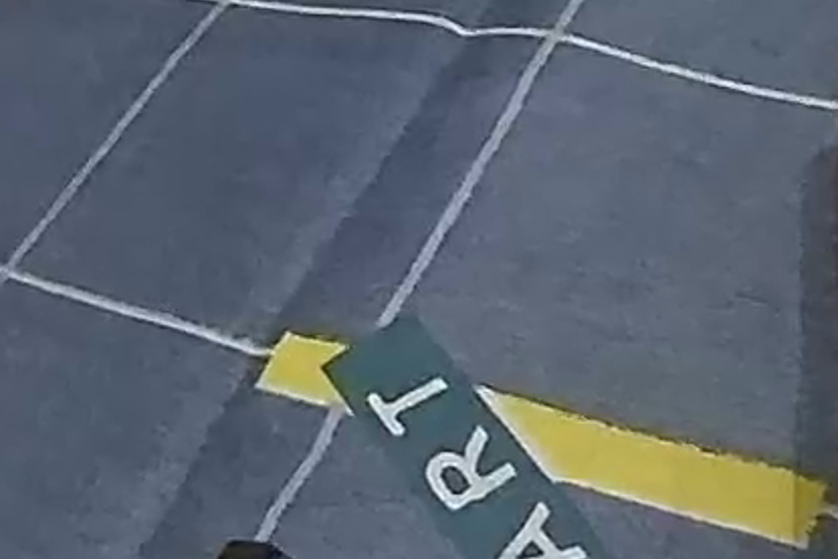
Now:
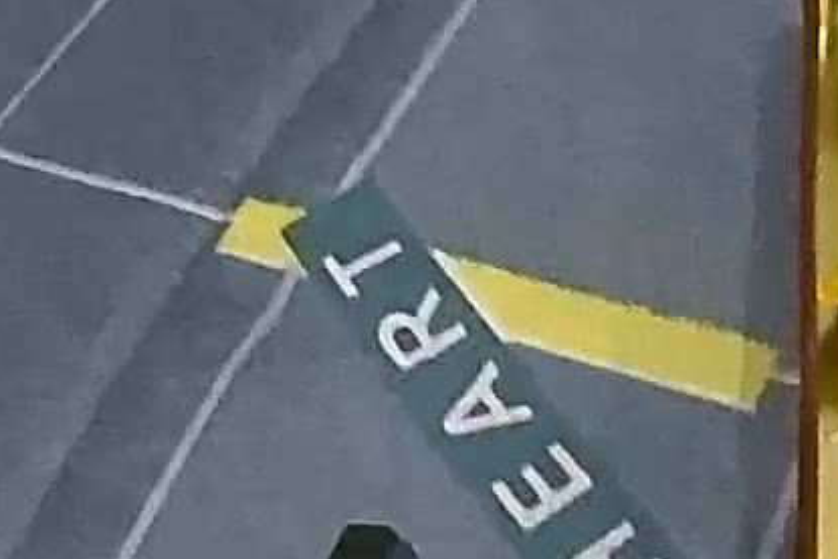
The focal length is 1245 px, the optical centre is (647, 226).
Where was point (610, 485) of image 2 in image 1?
out of view
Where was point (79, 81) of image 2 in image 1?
[107, 206]
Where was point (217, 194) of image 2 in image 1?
[254, 328]
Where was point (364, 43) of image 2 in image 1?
[399, 169]
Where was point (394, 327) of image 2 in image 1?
[442, 467]
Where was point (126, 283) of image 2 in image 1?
[167, 420]
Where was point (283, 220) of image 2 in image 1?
[324, 355]
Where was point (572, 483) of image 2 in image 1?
out of view
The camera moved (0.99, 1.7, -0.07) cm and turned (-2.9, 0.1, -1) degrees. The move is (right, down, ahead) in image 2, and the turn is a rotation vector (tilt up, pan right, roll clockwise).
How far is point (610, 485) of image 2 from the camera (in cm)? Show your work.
In image 1: out of view, so can't triangulate
Depth ~ 25.2 cm
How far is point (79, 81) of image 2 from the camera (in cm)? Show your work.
In image 1: (107, 206)
Lens distortion: too large to triangulate
Depth ~ 33.8 cm
